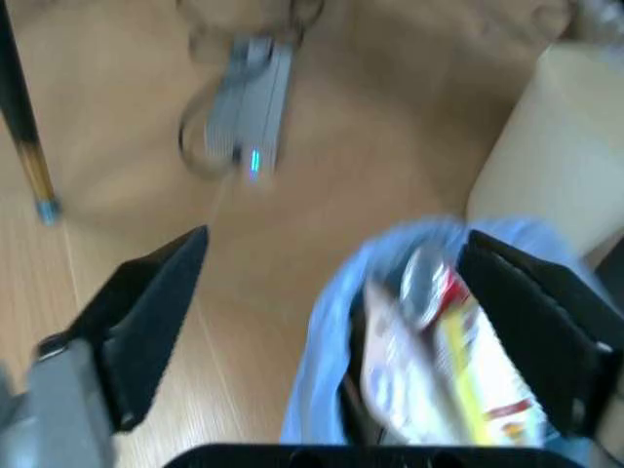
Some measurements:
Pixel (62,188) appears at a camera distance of 487 millimeters.
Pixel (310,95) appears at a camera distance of 696 millimeters.
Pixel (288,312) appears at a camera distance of 467 millimeters.
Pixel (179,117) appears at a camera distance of 592 millimeters.
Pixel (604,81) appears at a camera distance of 511 millimeters.
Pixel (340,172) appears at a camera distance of 611 millimeters.
